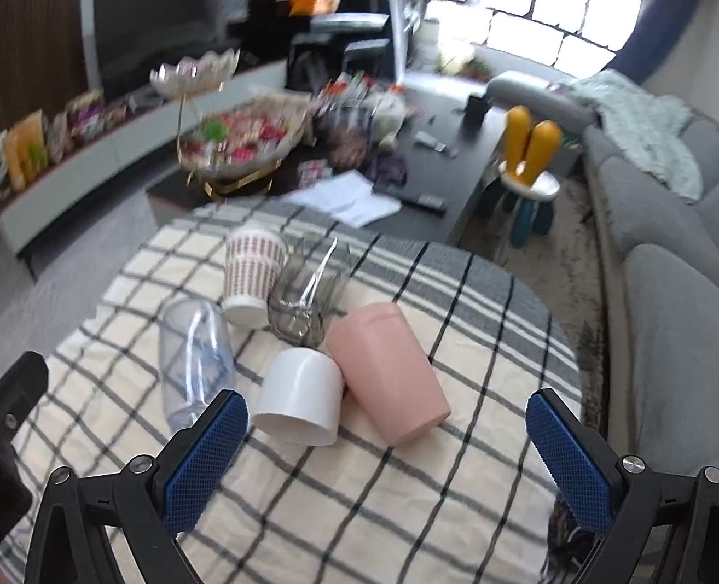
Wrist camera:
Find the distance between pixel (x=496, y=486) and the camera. Roughly 0.239 metres.
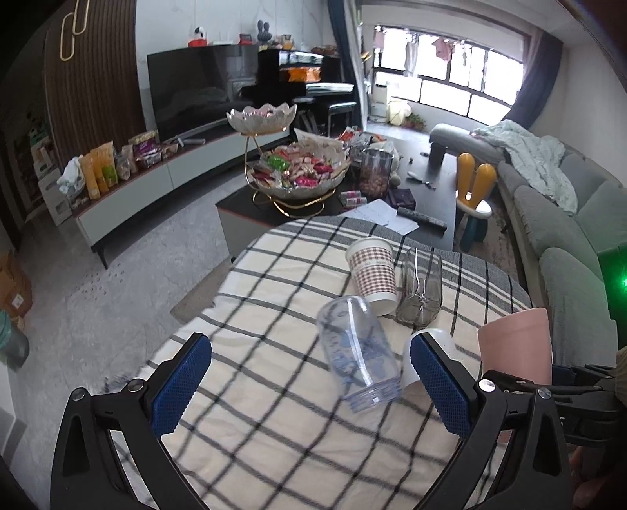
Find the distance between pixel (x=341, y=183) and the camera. Roughly 0.778 metres.
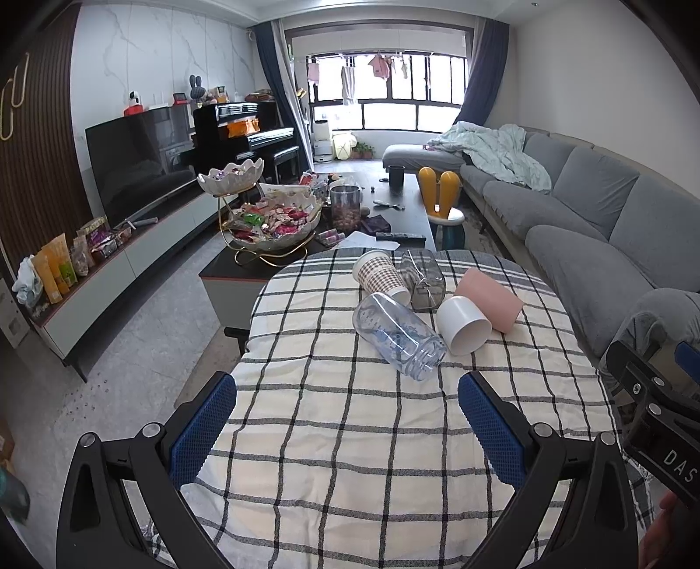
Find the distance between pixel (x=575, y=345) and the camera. Roughly 0.332 metres.
